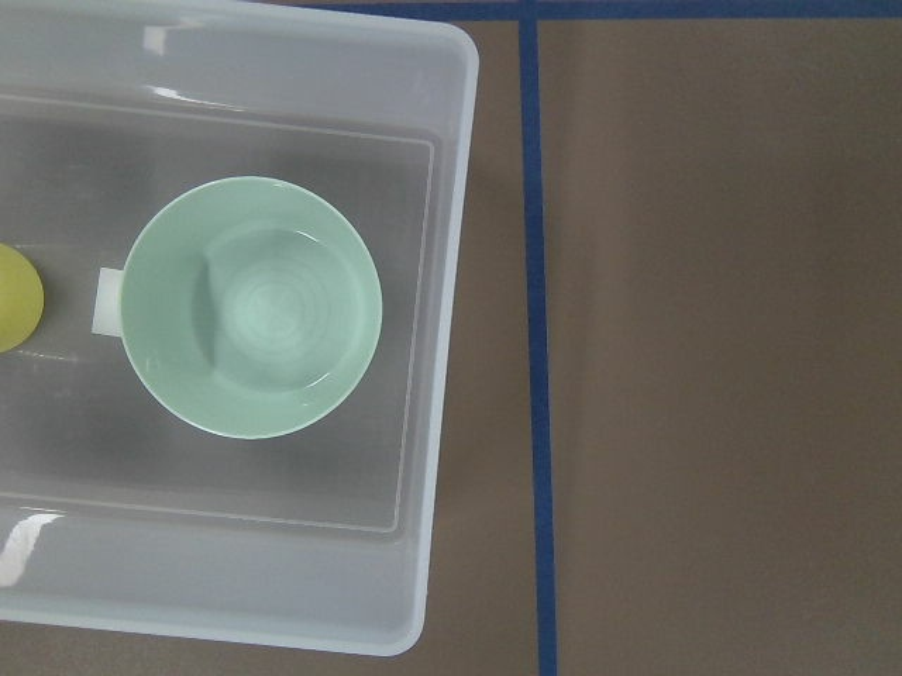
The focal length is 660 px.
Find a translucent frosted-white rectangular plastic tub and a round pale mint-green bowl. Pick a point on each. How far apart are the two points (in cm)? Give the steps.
Translucent frosted-white rectangular plastic tub: pixel (151, 524), depth ≈ 34.1 cm
Round pale mint-green bowl: pixel (251, 302), depth ≈ 34.4 cm
Offset in the image plane ≈ 12.7 cm
Depth offset = 34.4 − 34.1 = 0.3 cm
Total distance = √(offset in the image plane² + depth offset²) = √(12.7² + 0.3²) = 12.7 cm
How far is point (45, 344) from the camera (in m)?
0.341
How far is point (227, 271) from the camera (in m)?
0.345
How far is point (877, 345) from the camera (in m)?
0.355
